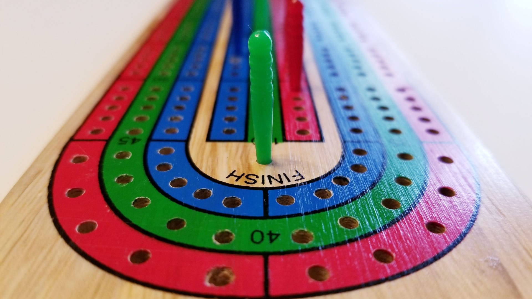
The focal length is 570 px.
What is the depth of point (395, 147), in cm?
15.5
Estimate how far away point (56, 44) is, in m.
0.172
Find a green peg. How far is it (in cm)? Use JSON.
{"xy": [261, 93], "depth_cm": 13.2}
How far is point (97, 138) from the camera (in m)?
0.157
